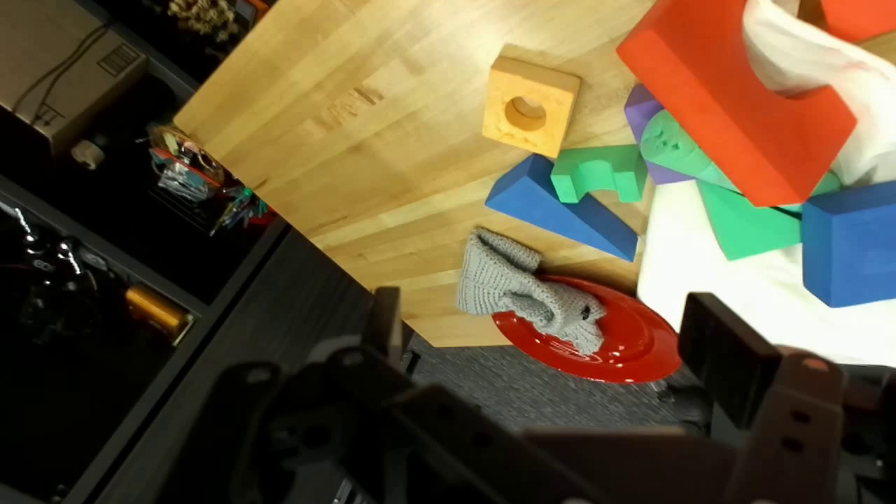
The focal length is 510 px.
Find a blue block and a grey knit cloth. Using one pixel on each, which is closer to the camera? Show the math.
Blue block: at (848, 215), depth ≈ 34.7 cm
Grey knit cloth: at (499, 288), depth ≈ 67.2 cm
Comparison: 34.7 < 67.2
Closer to the camera: blue block
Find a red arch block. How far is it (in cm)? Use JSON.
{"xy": [773, 137], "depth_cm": 32.0}
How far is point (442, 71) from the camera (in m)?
0.49
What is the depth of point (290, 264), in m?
1.20
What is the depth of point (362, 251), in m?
0.83
